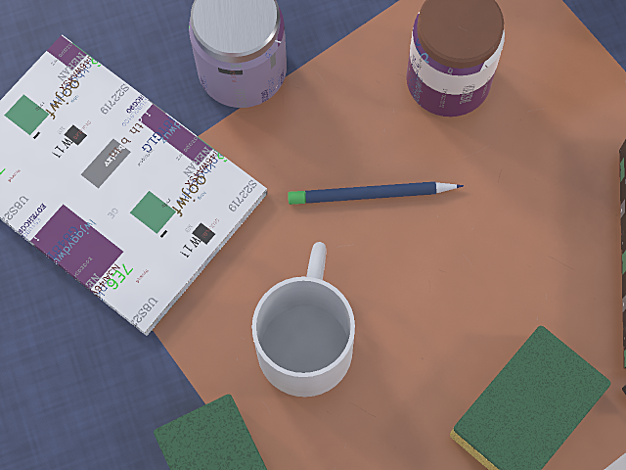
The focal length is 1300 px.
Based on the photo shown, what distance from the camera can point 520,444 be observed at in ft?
3.10

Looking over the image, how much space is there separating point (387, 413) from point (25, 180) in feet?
1.12

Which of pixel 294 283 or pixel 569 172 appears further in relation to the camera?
pixel 569 172

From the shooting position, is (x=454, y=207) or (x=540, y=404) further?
(x=454, y=207)

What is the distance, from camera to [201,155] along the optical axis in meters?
1.04

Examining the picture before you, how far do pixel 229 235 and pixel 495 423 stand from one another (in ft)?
0.84

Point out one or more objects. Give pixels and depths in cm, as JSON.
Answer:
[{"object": "jar", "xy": [454, 55], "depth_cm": 96.2}, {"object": "book", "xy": [114, 185], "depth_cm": 103.1}]

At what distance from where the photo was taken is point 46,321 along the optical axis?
1012mm

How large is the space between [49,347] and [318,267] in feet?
0.73

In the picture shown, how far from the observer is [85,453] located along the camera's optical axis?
38.59 inches

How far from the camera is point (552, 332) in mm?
1006

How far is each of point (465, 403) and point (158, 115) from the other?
1.101 feet

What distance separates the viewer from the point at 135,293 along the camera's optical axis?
3.294 ft

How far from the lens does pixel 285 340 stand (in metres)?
1.00

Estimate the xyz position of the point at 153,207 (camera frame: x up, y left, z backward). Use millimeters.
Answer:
(22, 127, -1025)

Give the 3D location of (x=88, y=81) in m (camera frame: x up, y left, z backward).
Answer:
(0.125, 0.183, -1.058)

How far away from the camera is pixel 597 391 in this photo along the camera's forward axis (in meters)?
0.96
